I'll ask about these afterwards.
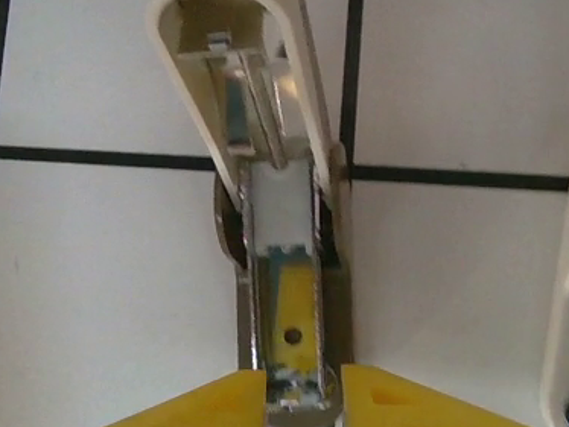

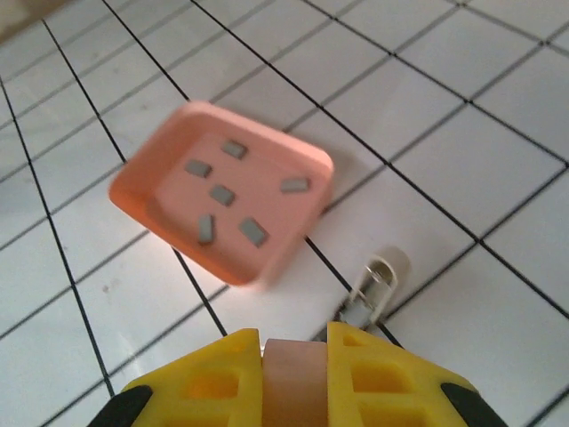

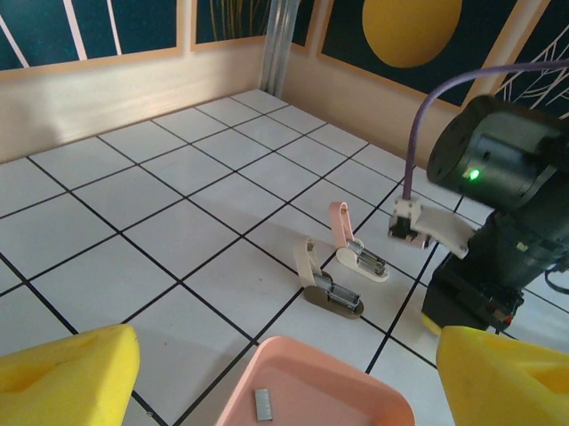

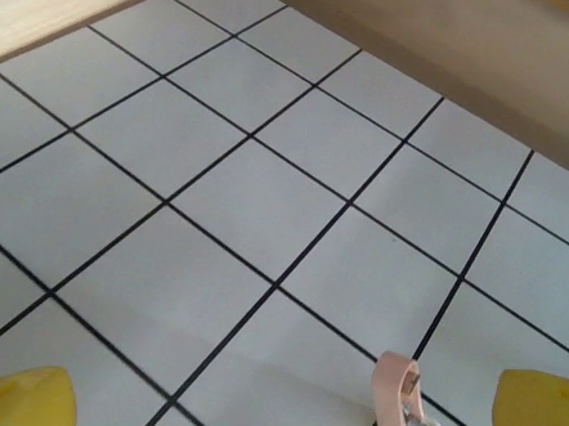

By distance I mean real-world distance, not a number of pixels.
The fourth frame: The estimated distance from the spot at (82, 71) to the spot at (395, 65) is 0.35 metres.
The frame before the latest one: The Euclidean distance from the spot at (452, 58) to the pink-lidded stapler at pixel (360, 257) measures 0.44 metres.
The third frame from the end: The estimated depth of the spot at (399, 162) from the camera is 0.31 metres.
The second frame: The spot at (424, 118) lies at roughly 0.33 metres from the camera.
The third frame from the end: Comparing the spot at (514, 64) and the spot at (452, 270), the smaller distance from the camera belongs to the spot at (452, 270).
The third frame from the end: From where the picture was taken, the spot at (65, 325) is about 0.32 metres away.
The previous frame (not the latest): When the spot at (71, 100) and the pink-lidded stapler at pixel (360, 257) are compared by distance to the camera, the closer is the pink-lidded stapler at pixel (360, 257).
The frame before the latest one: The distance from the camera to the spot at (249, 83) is 0.80 metres.
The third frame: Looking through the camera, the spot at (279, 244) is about 0.44 metres away.
